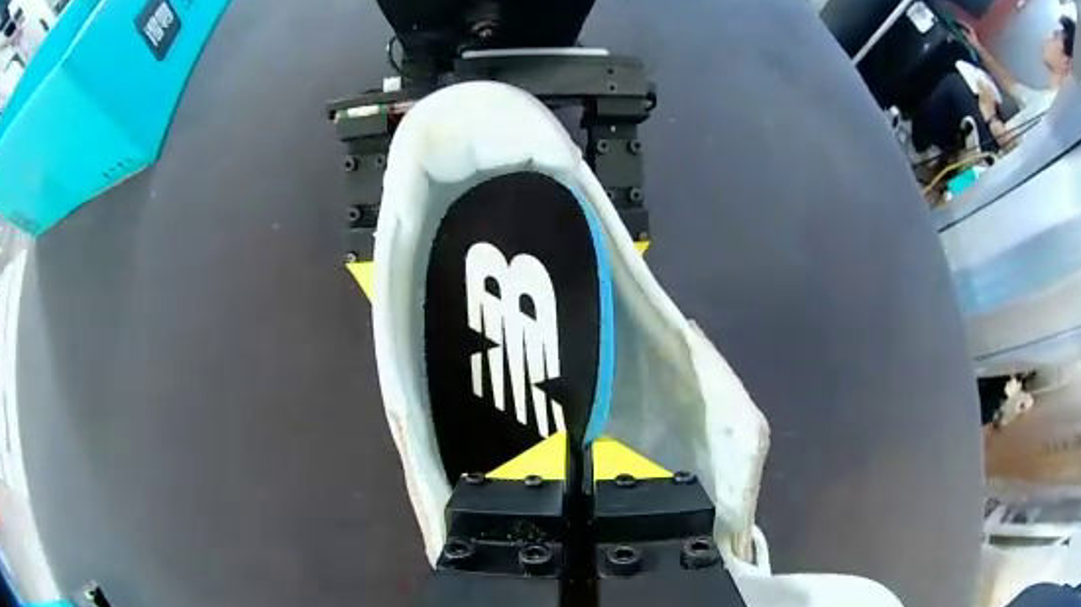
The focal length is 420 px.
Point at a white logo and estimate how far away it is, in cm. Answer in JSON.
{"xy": [527, 338], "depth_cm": 11.7}
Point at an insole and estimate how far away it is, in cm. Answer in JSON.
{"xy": [517, 285], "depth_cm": 11.9}
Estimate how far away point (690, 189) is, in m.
0.238
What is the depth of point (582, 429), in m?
0.109
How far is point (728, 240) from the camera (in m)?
0.231
